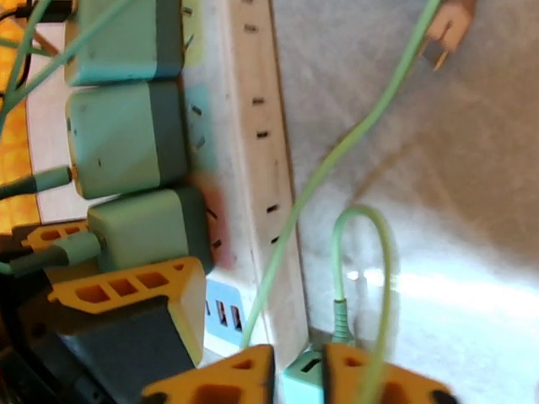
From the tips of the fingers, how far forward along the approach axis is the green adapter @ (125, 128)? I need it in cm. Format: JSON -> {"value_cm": 6.0}
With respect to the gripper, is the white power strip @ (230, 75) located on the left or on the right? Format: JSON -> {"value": "left"}
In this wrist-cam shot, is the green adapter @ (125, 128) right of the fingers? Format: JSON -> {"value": false}
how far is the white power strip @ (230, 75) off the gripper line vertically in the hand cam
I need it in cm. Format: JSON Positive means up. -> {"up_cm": 5.6}
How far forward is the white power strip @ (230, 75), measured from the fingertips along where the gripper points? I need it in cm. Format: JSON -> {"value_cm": 7.1}
